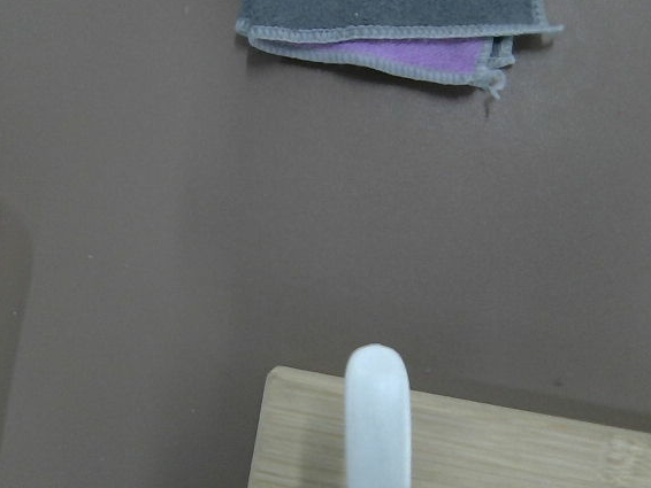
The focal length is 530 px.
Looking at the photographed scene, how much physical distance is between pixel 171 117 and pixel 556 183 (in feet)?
0.581

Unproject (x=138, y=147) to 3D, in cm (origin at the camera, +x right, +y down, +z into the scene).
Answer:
(-8.8, -4.6, 25.2)

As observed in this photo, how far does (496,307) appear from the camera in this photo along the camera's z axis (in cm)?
23.1

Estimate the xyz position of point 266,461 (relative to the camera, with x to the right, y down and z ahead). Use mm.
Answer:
(-24, 90, 219)

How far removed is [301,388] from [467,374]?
0.236 ft

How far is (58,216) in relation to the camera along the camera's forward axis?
0.832 ft

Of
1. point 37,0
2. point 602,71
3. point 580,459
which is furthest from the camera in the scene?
point 37,0

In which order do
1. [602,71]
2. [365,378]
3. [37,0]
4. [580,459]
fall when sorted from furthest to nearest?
[37,0]
[602,71]
[580,459]
[365,378]

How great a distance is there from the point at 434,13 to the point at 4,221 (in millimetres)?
222

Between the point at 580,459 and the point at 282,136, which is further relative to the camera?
the point at 282,136

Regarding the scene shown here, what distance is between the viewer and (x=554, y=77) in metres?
0.234

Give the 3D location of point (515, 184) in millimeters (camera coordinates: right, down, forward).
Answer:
(84, -26, 233)

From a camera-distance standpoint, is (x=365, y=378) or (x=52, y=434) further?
(x=52, y=434)

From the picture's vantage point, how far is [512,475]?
0.685 feet

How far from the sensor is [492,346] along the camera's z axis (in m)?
0.229

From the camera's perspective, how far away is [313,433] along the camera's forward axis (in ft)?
0.714

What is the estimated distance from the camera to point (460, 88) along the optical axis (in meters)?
0.238

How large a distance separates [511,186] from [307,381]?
0.122 meters

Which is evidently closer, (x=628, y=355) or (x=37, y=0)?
(x=628, y=355)

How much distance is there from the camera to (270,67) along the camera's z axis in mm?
248

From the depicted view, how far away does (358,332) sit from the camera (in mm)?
236

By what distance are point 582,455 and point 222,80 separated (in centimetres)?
22.2

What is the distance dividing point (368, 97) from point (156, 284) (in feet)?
0.426
